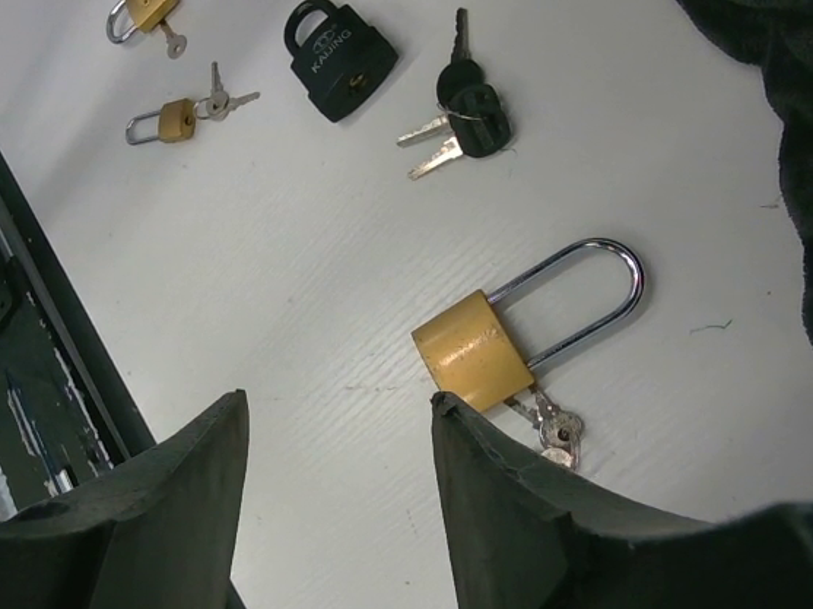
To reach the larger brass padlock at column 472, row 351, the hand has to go right.
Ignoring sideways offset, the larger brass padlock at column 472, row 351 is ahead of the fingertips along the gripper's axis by 9.8 centimetres.
